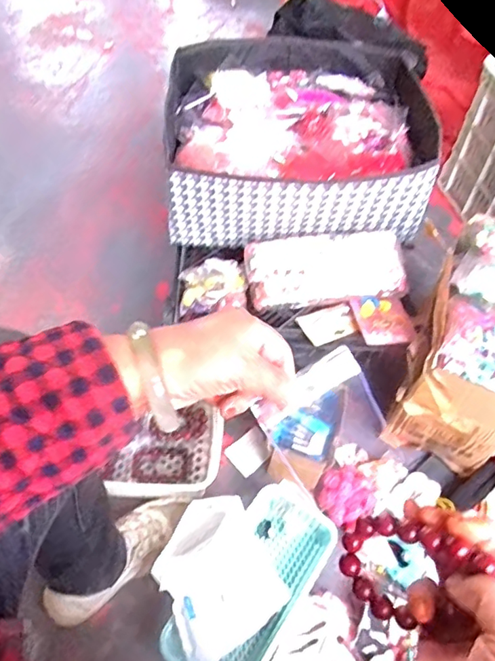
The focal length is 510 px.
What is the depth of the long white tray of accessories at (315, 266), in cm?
76.7
